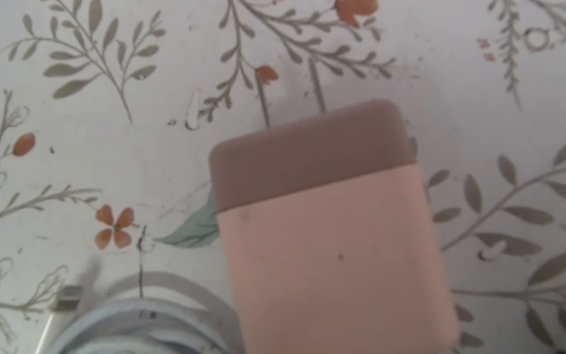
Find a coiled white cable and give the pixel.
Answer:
(107,326)

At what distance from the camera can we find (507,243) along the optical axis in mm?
102

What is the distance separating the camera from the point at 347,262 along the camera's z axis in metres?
0.081

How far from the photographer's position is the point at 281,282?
0.268ft

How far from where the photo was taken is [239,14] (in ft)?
0.389

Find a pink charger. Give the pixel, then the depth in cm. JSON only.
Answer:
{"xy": [330, 244], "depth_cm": 8.1}

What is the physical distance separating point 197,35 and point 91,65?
0.112 ft

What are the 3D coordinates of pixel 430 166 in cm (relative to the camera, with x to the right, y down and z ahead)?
(3.6, -0.3, 10.7)

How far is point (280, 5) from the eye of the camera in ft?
0.387

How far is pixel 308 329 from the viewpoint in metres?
0.081

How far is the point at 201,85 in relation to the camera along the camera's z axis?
0.380 feet

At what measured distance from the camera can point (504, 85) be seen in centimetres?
10.9

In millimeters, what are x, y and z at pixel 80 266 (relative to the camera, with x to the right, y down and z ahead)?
(-57, 23, 110)

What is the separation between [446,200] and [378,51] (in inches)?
1.59

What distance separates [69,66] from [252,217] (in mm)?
81

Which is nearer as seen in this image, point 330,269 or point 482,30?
point 330,269

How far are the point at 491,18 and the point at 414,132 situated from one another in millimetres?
35

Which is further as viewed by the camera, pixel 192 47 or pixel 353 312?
pixel 192 47
